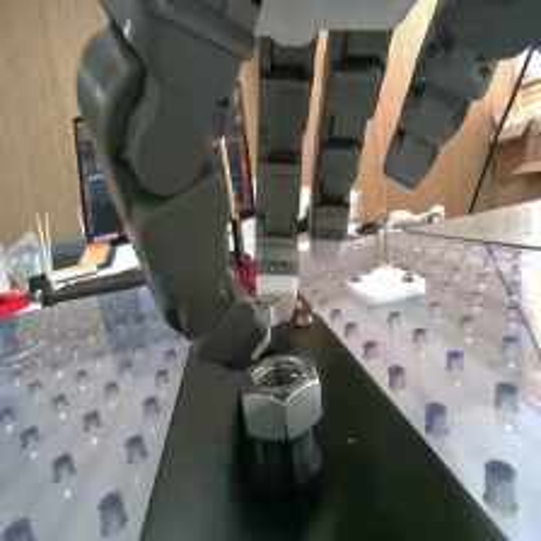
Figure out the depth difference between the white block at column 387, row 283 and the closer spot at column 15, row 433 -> 6.9 cm behind.
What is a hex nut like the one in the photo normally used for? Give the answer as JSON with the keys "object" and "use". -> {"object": "hex nut", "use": "threading onto a bolt to fasten parts together"}
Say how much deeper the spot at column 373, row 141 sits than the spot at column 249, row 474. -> Something like 258.4 cm.
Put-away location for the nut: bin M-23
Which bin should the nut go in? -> The nut should go in bin M-23.
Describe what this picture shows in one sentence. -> A gray robot hand reaches down near a silver hex nut standing above a black plate, with a perforated table and a cluttered desk with a screen behind it.
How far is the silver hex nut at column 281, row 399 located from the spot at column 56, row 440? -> Estimated: 10.6 cm.
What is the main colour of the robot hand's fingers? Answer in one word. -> Gray
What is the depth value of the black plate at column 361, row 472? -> It's roughly 7.7 cm from the lens.
